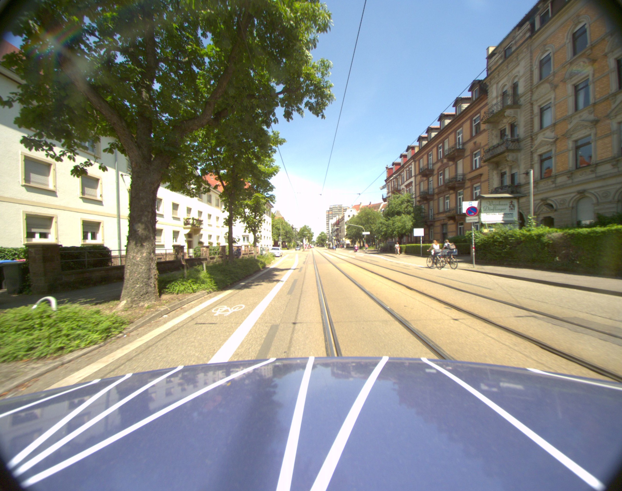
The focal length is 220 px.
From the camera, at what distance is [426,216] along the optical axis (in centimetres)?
3307

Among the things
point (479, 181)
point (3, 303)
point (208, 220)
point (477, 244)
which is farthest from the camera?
point (208, 220)

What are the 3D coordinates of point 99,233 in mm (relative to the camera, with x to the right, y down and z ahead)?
(-14756, -1027, 15158)

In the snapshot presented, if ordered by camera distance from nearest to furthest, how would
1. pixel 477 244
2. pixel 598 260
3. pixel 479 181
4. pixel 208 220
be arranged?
1. pixel 598 260
2. pixel 477 244
3. pixel 479 181
4. pixel 208 220

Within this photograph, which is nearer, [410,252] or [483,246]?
[483,246]

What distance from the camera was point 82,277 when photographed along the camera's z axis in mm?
8217

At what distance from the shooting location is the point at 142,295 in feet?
18.3

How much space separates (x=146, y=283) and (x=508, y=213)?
66.5ft

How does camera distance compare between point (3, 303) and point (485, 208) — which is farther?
point (485, 208)

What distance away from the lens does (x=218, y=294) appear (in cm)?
798

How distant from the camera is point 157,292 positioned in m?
6.44

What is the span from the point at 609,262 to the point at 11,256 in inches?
910

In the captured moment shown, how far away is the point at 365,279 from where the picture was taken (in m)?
9.83

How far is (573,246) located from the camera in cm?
950

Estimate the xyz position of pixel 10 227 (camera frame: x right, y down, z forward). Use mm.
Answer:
(-14717, -1016, 10643)

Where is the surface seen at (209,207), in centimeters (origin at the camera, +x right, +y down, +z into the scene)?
(-1482, -580, 3162)

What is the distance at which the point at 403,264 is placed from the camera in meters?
15.6

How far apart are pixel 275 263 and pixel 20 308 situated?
15.4 m

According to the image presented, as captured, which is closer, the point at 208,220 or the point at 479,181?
the point at 479,181

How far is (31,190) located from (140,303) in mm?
12741

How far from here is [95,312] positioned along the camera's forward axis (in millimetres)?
5683

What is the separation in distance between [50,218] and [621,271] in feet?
87.1

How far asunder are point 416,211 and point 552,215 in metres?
15.2
